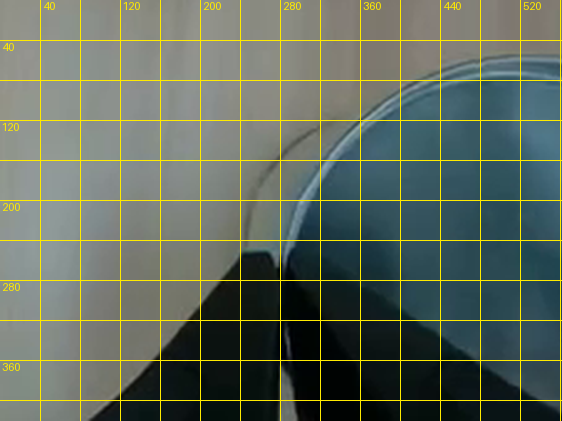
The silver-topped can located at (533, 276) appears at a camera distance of 0.14 m.
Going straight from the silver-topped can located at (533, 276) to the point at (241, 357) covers 0.08 m.
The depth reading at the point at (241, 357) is 0.07 m.
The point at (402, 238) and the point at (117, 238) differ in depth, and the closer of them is the point at (402, 238).
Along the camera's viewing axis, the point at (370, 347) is 0.08 m out.
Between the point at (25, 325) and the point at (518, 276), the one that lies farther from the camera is the point at (25, 325).
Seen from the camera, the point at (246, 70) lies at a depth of 0.21 m.
